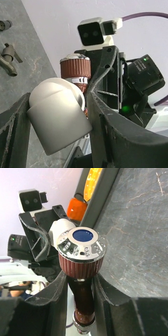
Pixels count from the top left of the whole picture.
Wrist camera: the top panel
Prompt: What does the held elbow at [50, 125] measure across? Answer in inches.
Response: about 1.5 inches

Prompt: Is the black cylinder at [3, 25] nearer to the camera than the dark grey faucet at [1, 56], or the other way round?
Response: the dark grey faucet

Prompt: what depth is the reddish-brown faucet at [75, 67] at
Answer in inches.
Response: about 8.9 inches

